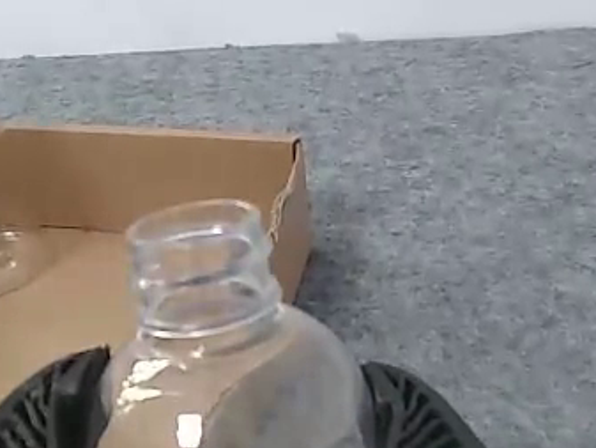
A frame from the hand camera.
[INFO] the spot at pixel [437, 103] range from camera: 40.6 centimetres
[INFO] depth to the spot at pixel [435, 156]: 37.0 centimetres
[INFO] camera proximity the spot at pixel [448, 66] vs the spot at pixel [9, 172]: The spot at pixel [9, 172]
[INFO] the spot at pixel [213, 176] range from camera: 30.6 centimetres
[INFO] distance from the spot at pixel [437, 103] to the spot at pixel [213, 176]: 15.0 centimetres
